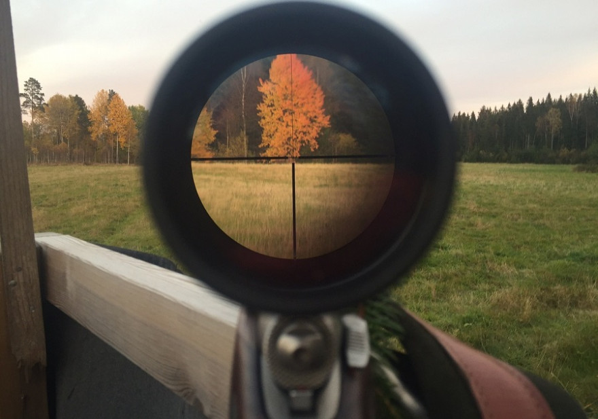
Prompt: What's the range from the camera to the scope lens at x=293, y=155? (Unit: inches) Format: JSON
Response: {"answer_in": 3.9}

